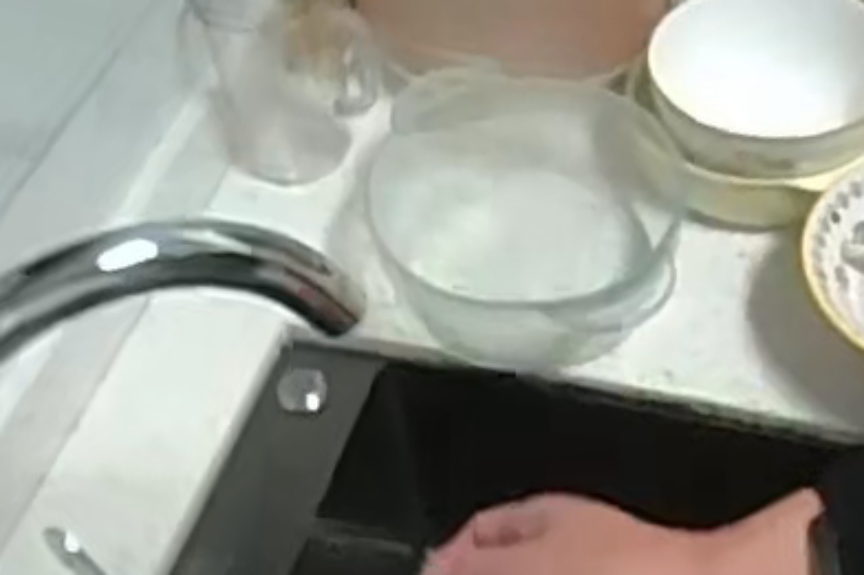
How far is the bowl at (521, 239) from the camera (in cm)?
84.9
